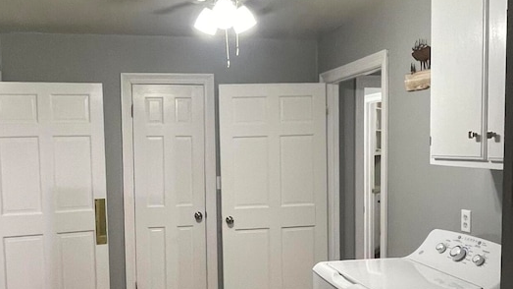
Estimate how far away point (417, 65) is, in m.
2.799
